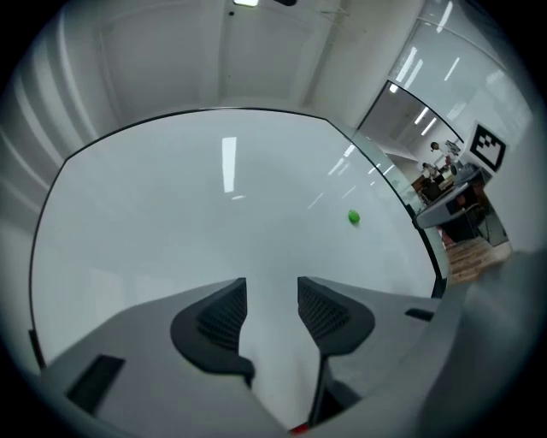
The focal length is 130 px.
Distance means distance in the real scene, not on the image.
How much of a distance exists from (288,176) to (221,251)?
7.44 inches

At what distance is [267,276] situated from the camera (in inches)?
6.33

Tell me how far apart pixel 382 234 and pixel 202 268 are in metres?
0.367

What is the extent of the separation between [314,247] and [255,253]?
93 mm

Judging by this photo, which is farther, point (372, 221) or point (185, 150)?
point (372, 221)

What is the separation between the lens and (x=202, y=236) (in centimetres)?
16.4

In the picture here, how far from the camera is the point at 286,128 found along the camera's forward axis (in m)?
0.377

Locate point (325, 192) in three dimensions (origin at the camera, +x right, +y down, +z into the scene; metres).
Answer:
(0.111, -0.052, 0.264)

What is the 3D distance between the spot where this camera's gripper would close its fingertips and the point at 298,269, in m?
0.074

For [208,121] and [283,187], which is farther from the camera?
[208,121]

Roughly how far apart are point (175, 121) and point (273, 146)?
313 mm

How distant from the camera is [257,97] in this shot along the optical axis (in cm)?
179.1

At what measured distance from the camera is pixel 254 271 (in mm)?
160

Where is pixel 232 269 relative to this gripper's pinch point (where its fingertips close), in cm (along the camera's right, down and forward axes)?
(-5.9, 1.4, 4.5)

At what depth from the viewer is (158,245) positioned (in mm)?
141

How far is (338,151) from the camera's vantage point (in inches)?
15.43

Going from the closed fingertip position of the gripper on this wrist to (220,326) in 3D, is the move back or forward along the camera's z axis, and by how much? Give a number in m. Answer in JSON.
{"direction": "back", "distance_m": 0.049}

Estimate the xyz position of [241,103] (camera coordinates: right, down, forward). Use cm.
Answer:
(-49.7, -176.5, 161.2)

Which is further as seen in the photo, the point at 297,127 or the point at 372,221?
the point at 297,127

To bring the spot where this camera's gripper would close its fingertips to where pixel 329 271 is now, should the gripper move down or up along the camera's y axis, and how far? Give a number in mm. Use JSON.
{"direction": "down", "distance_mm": 32}

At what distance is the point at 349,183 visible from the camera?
31.0cm

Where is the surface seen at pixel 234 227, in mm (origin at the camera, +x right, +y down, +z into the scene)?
(-56, 15, 182)

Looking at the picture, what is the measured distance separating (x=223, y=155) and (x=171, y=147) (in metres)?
0.130

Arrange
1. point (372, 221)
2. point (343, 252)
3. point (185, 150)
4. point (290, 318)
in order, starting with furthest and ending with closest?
point (372, 221) → point (185, 150) → point (343, 252) → point (290, 318)

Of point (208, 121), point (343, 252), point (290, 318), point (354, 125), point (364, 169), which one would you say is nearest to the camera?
point (290, 318)

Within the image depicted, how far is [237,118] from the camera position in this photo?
13.59 inches

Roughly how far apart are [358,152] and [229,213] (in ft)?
1.853
